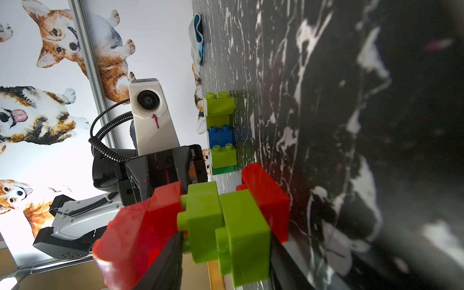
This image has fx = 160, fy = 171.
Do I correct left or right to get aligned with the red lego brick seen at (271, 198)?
Hmm, right.
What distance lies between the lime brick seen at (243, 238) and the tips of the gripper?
It's 3.1 centimetres.
